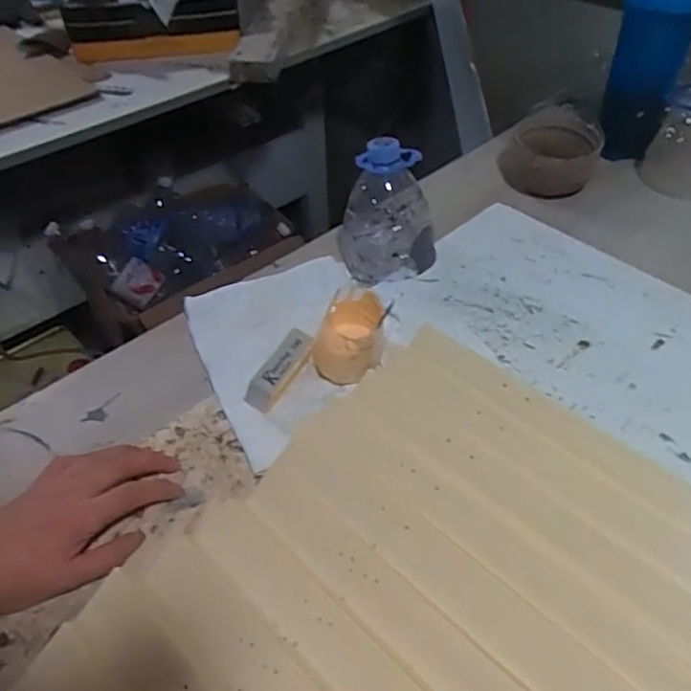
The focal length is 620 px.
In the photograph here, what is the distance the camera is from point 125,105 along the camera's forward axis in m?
1.073

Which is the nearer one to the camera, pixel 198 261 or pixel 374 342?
pixel 374 342

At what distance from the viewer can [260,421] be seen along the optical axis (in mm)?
525

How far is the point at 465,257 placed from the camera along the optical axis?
0.662 m

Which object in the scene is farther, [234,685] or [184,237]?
[184,237]

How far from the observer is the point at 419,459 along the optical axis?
0.361 m

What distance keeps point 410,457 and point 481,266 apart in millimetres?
344

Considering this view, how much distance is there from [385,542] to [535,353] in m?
0.303

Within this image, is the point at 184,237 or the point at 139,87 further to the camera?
the point at 184,237

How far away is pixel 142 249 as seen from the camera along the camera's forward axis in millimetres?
1426

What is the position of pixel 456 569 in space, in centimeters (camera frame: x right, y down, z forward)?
(5.7, 11.5, 31.9)

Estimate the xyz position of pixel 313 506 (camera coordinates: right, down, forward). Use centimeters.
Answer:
(-1.8, 8.8, 34.1)

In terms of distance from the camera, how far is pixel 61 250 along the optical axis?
1.424m

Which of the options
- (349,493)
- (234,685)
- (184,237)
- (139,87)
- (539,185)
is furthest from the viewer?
(184,237)

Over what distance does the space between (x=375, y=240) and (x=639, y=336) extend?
0.266 m

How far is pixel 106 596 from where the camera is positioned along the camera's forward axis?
31.3cm

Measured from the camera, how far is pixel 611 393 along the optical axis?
53.6 cm

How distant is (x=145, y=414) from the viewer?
53.7 cm

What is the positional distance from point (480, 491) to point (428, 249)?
0.354 meters

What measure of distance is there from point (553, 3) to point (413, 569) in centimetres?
119.5

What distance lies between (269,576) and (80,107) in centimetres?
97.2

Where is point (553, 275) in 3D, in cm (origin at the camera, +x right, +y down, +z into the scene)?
(21.5, -7.3, 64.3)

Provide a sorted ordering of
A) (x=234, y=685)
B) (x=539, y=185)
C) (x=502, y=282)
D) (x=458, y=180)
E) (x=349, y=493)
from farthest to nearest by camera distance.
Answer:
(x=458, y=180), (x=539, y=185), (x=502, y=282), (x=349, y=493), (x=234, y=685)
